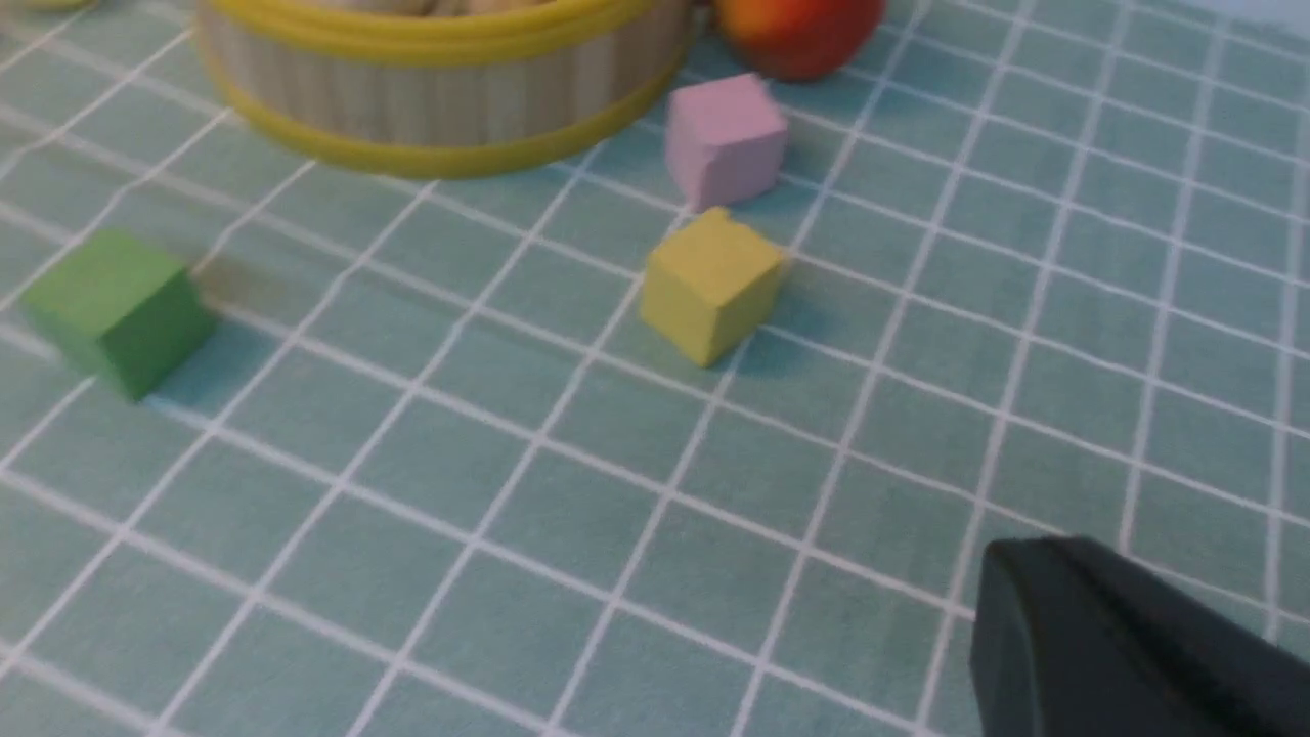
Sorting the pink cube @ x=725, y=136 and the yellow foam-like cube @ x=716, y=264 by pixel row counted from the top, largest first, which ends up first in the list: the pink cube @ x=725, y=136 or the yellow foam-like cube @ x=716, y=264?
the yellow foam-like cube
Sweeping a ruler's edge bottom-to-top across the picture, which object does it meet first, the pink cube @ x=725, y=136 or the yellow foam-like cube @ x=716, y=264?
the yellow foam-like cube
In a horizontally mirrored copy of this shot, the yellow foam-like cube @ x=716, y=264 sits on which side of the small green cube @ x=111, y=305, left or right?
left
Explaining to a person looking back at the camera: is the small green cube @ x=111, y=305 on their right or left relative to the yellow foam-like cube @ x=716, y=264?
right
